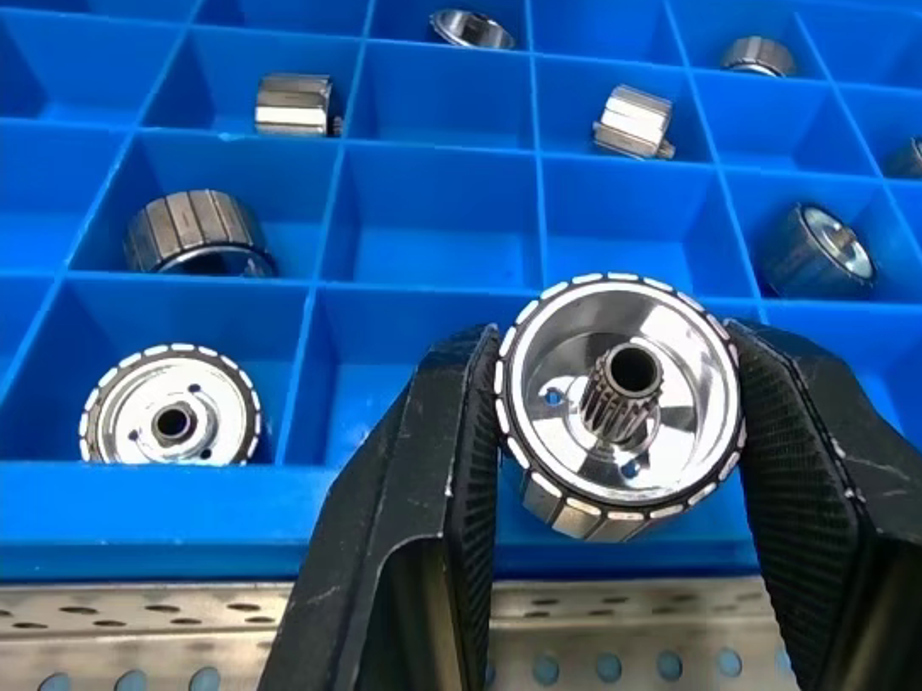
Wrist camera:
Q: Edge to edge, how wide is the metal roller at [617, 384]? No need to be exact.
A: 3 centimetres
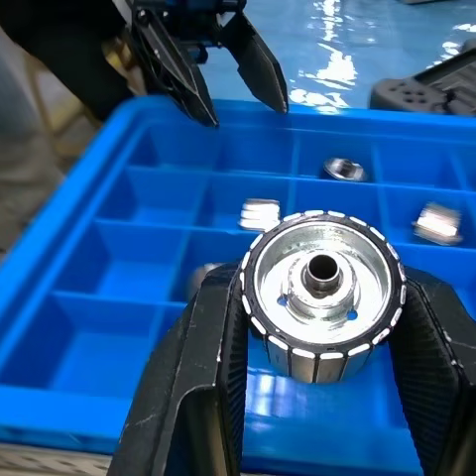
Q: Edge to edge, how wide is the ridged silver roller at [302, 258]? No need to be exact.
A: 3 centimetres
